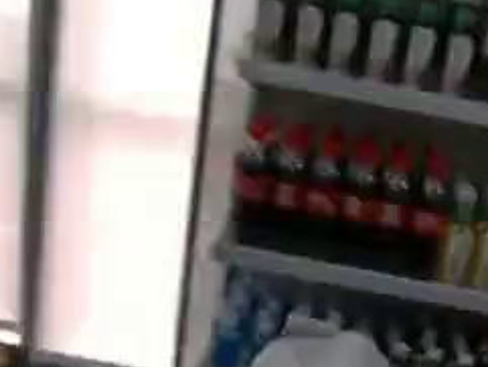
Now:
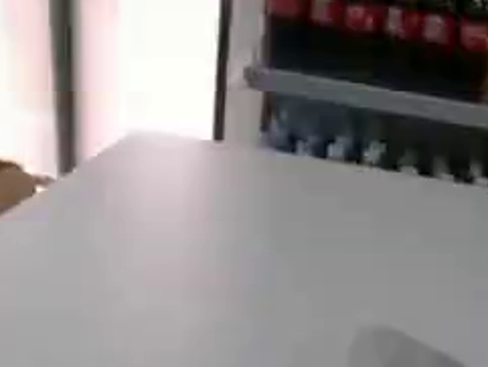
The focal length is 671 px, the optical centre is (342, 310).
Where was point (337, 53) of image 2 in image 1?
[299, 233]
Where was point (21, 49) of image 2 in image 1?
out of view
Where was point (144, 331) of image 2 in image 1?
out of view
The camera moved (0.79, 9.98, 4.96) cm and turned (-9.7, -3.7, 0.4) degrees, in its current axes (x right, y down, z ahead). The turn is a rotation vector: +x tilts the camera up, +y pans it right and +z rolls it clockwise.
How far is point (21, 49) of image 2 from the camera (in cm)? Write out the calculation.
Match in image 1: out of view, so can't triangulate
Estimated depth: about 195.3 cm
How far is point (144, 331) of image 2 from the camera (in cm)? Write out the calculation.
Match in image 1: out of view, so can't triangulate
Estimated depth: about 26.7 cm
